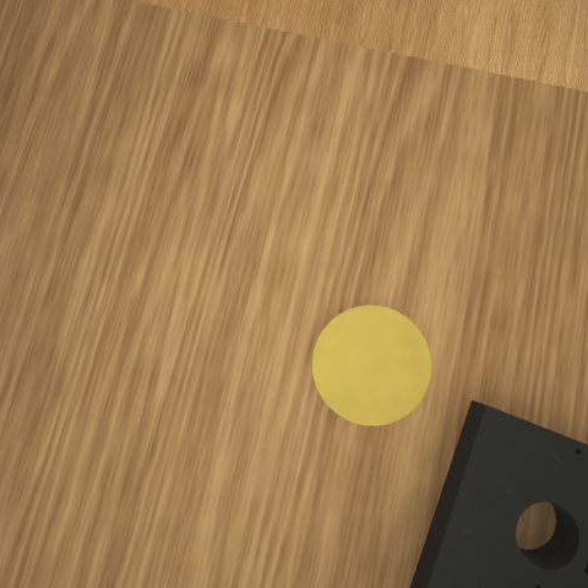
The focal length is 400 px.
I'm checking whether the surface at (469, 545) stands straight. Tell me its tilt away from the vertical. 90°.
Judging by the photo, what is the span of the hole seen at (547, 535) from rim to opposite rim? 2 inches.
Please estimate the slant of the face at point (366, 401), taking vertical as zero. 90°.
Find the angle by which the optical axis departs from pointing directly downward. 8°.
